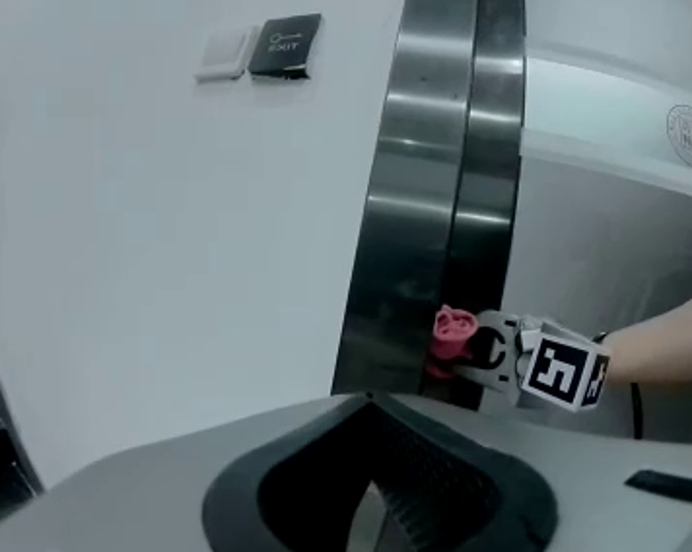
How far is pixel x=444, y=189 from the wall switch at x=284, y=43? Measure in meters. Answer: 0.280
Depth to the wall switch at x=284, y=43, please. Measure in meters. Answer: 0.297
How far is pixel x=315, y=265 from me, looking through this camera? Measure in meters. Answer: 0.306
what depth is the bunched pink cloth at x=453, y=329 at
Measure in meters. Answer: 0.353
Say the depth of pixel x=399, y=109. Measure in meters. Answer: 0.233
